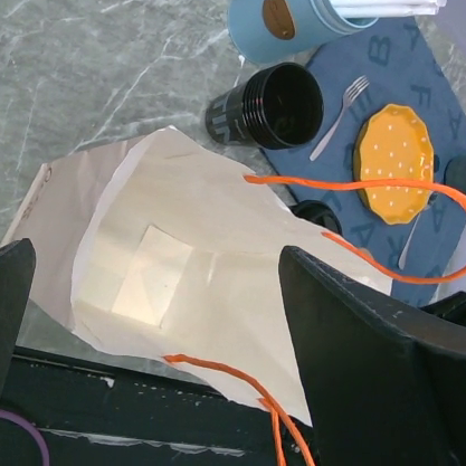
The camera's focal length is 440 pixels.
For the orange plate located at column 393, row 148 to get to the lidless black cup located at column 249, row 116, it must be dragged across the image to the left.
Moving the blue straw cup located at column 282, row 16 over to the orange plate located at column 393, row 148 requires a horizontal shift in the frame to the right.
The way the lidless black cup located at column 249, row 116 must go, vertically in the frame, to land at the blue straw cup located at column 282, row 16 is up.
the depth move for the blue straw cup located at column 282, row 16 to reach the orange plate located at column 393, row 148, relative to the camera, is farther
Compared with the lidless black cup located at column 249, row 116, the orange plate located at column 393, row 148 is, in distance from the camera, farther.
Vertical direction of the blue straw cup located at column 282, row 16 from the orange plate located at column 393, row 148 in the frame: up
